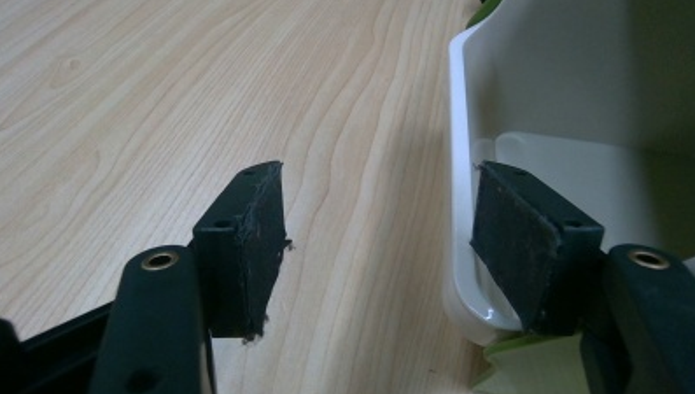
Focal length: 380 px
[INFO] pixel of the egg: egg not visible
